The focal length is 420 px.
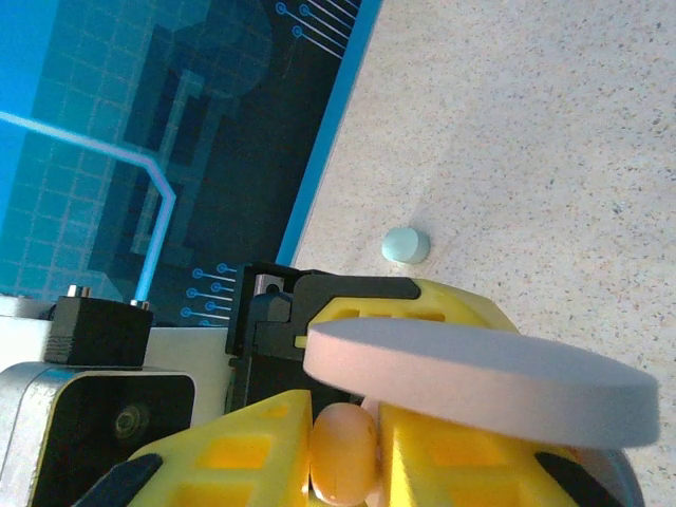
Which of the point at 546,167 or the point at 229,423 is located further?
the point at 546,167

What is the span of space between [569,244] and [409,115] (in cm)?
29.2

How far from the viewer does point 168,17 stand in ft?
1.963

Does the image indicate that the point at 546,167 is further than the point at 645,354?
Yes

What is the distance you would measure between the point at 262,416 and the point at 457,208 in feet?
1.364

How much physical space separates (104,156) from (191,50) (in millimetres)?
209

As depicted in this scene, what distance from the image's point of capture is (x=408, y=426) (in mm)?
71

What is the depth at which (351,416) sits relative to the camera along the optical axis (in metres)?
0.089

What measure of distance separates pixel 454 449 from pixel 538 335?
32.4 centimetres

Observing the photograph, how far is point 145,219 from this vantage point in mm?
656

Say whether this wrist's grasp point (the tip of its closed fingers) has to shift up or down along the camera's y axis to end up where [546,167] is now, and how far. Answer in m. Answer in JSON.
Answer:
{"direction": "up", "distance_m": 0.119}

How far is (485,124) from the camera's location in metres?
0.451

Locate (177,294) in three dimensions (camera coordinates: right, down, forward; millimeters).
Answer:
(-280, 63, 714)

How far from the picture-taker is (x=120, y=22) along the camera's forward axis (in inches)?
22.47

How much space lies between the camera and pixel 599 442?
0.064m

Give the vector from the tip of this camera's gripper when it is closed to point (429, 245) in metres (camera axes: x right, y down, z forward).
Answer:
(0.102, -0.049, 0.384)

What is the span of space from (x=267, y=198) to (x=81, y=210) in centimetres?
29.4

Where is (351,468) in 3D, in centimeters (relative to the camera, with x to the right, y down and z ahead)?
(0.2, 4.3, 8.4)

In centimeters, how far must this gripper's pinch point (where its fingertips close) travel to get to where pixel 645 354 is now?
29.7

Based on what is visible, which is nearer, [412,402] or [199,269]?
[412,402]

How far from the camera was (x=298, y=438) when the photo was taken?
7.2 cm

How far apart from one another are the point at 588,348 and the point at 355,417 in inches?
11.93

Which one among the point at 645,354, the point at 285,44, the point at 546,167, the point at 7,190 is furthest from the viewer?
the point at 285,44

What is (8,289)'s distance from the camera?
1.914 ft

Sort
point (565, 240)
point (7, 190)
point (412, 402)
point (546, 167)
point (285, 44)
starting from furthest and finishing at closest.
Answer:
point (285, 44), point (7, 190), point (546, 167), point (565, 240), point (412, 402)

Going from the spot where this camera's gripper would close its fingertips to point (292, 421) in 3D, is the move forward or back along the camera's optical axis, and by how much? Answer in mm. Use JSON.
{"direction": "back", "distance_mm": 19}

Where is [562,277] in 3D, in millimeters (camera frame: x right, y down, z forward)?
(190, 17, 350)
